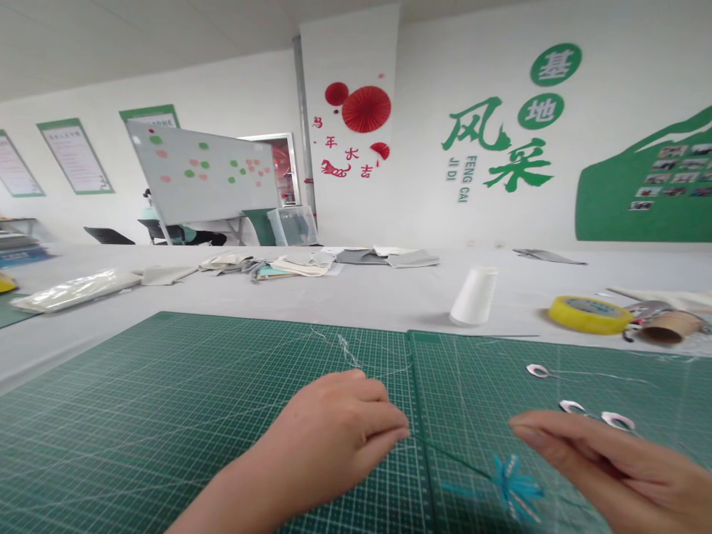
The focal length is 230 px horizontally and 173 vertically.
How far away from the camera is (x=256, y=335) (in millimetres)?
469

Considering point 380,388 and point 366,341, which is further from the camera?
point 366,341

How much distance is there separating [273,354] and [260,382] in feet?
0.23

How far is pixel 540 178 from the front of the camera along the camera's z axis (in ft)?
9.22

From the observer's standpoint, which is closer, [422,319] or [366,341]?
[366,341]

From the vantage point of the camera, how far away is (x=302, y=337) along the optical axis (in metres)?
0.46

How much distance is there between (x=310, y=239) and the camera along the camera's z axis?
2870mm

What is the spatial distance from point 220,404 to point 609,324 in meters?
0.73

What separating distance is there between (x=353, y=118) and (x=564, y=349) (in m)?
2.77

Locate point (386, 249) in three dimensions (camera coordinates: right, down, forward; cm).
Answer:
(13.1, -10.4, 103.3)

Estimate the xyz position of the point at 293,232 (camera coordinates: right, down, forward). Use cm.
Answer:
(-76.6, -55.2, 271.8)

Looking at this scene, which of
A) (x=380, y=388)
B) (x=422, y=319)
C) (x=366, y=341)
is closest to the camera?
(x=380, y=388)

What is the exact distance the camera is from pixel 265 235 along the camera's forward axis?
102.92 inches

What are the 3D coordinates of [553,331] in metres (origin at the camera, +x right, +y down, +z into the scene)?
(0.405, 0.175, 0.518)

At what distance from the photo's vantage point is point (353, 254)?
102.0 centimetres

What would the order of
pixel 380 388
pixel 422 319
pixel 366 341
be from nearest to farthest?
pixel 380 388 → pixel 366 341 → pixel 422 319

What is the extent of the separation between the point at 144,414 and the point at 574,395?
0.60 metres

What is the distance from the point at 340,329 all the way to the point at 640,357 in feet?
1.72

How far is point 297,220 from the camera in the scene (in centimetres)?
272.6

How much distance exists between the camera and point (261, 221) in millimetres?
2521

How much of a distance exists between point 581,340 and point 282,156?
363.1 centimetres

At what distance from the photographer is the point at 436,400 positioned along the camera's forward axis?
332mm
